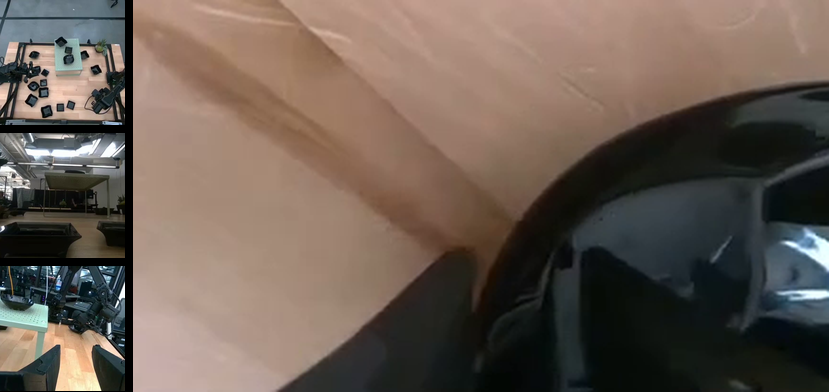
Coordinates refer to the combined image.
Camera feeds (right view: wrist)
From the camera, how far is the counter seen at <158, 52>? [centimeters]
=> 9.1 centimeters
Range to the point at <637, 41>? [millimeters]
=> 111 millimeters
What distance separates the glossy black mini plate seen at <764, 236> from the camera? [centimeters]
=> 10.6 centimeters
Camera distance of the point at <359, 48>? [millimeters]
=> 99 millimeters
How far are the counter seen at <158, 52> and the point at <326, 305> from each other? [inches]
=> 2.0 inches
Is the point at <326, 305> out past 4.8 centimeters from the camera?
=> Yes
